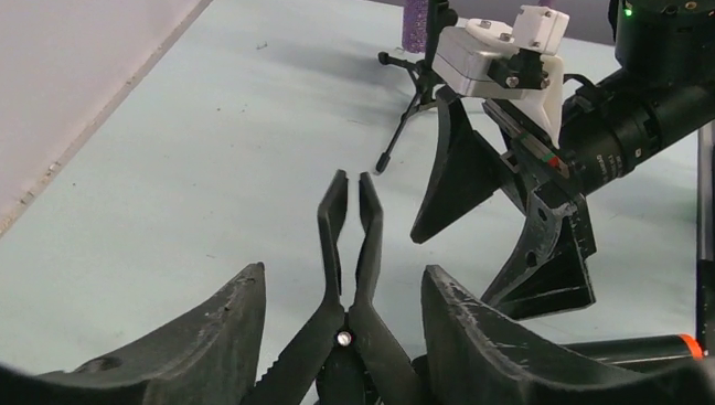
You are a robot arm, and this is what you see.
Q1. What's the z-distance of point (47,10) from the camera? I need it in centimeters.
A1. Around 53.3 centimetres.

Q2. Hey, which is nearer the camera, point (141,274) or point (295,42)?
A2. Point (141,274) is the nearer one.

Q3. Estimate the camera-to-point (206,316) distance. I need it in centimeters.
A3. 9.9 centimetres, roughly.

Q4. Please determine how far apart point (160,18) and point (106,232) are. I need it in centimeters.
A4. Roughly 35.8 centimetres in a straight line.

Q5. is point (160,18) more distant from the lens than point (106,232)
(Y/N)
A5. Y

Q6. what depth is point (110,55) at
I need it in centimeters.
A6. That's 63.3 centimetres.

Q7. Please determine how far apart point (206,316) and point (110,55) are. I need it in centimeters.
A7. ~65.0 centimetres

